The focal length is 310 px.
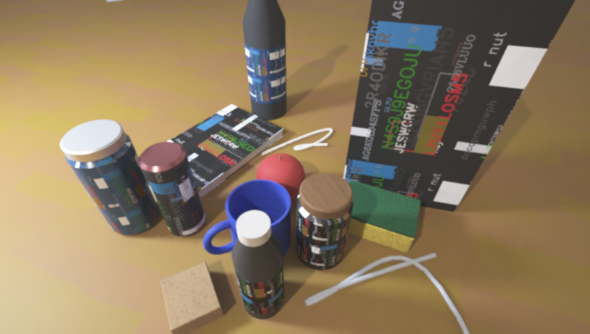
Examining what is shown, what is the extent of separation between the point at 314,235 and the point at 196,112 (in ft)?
1.452

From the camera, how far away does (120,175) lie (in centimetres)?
36.4

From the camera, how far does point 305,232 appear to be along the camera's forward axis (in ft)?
1.147

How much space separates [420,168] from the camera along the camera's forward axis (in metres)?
0.426

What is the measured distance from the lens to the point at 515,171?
0.534 meters

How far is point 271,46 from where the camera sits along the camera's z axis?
541 mm

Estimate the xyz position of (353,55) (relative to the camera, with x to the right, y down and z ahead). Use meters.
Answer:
(0.170, -0.322, 0.886)

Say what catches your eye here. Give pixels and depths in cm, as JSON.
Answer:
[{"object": "jar", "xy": [323, 220], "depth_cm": 32.5}, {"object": "box", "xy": [190, 299], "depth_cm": 34.3}]

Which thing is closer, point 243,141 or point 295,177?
point 295,177

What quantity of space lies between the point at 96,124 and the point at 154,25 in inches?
33.59

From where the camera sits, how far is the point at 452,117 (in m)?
0.366

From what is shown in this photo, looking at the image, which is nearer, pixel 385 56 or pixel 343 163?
pixel 385 56

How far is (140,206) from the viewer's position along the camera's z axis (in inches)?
16.06

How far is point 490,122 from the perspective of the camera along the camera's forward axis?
359 mm

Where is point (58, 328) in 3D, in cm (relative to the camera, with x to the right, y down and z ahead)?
(-26.5, 18.0, 34.3)

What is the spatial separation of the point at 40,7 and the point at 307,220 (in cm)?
149.0

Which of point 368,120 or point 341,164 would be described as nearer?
point 368,120

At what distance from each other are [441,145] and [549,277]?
216mm
